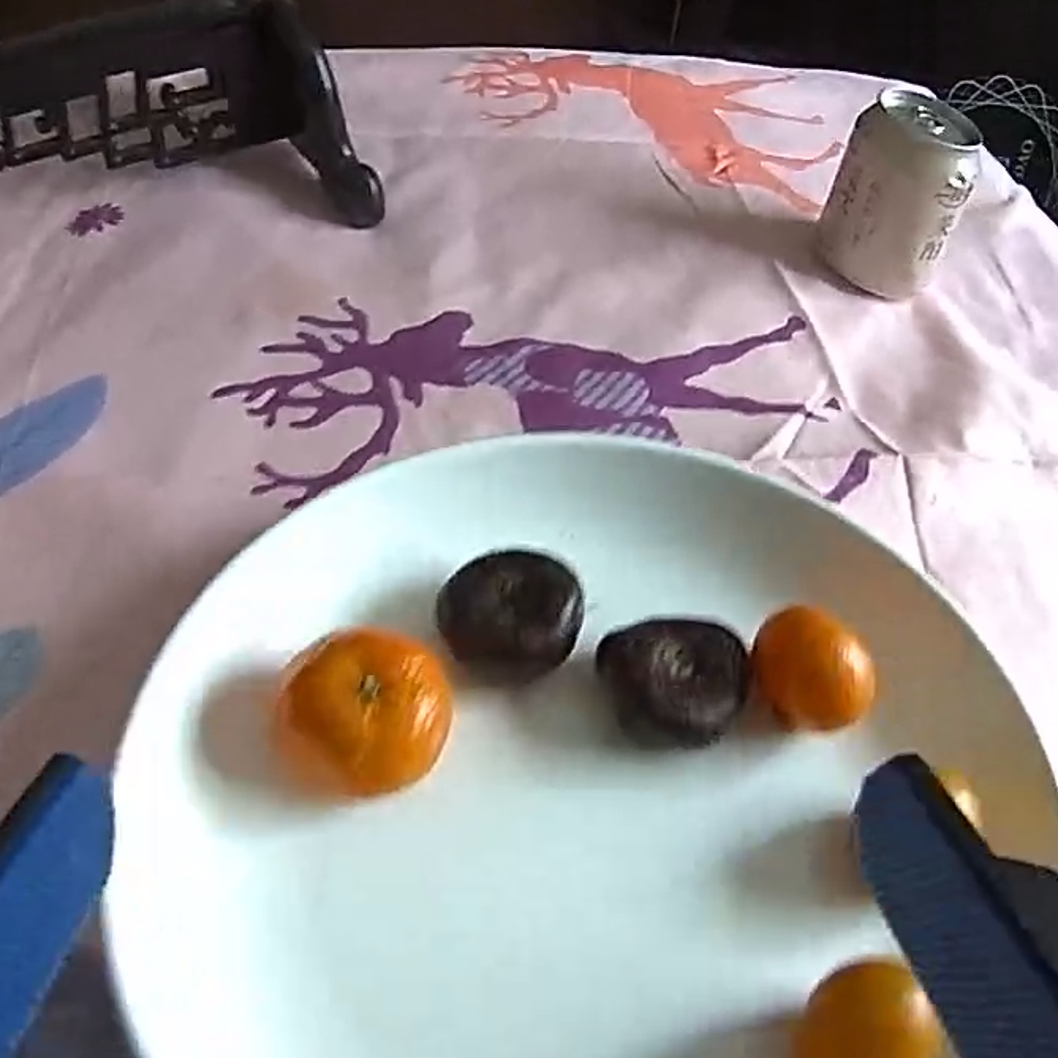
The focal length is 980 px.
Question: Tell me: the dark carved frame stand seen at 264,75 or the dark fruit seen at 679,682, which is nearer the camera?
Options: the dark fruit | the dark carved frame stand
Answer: the dark fruit

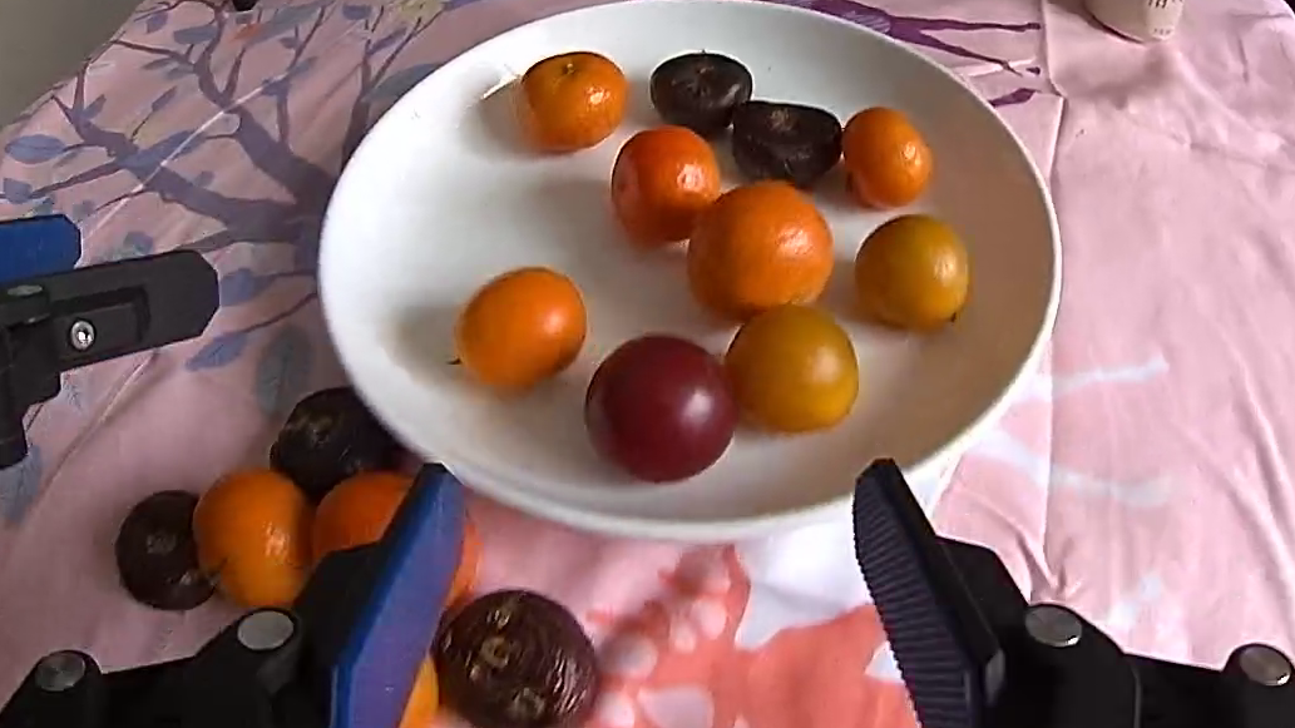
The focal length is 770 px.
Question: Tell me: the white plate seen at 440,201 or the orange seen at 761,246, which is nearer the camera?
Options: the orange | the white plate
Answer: the orange

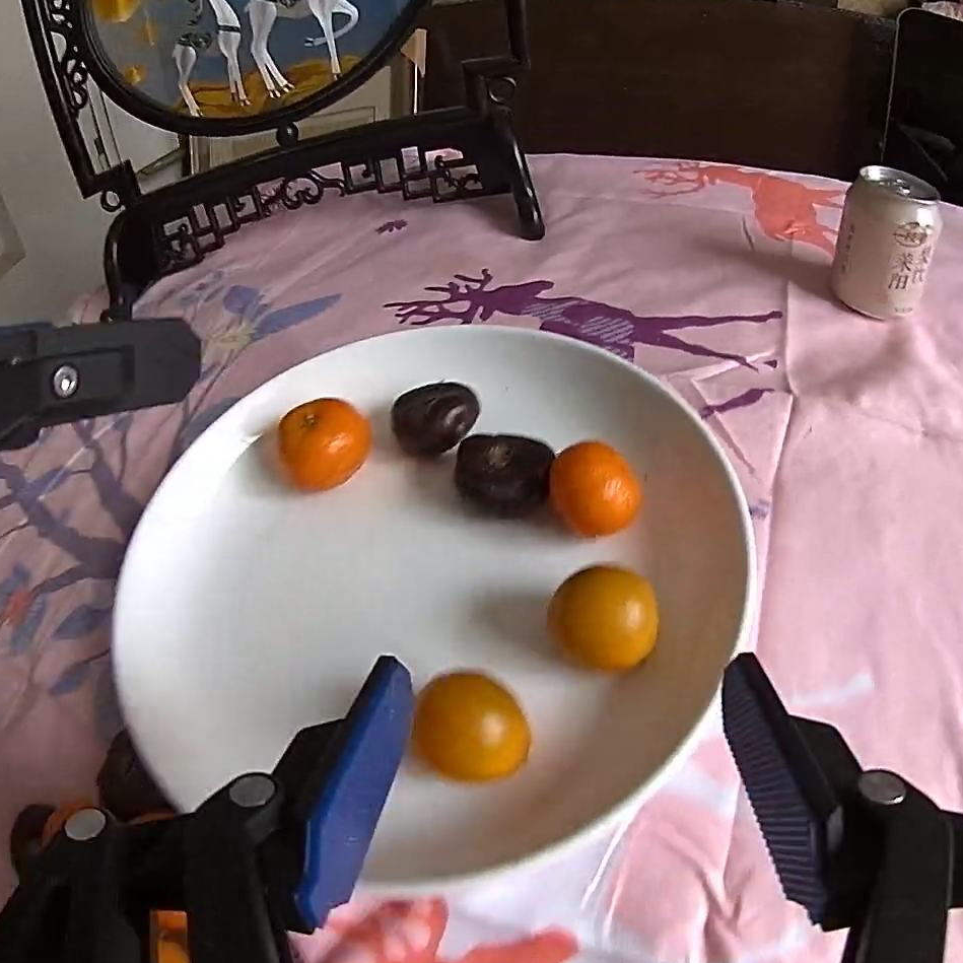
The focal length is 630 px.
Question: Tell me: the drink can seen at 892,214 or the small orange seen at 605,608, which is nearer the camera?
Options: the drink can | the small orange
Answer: the small orange

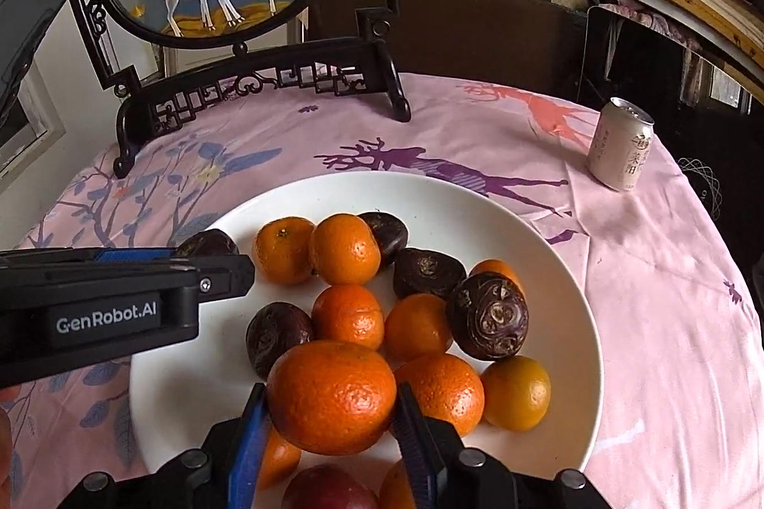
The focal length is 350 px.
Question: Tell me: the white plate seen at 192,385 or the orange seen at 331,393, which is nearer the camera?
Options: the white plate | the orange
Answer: the orange

